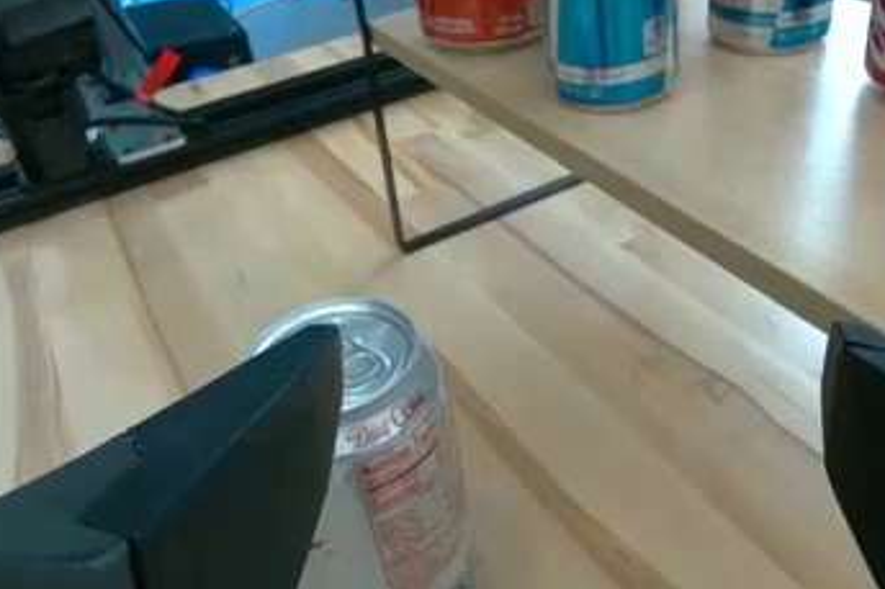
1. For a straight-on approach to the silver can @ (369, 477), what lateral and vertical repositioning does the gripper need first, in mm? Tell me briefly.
Shift 52 mm left and 98 mm down.
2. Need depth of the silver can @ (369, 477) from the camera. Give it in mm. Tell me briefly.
244 mm, roughly.
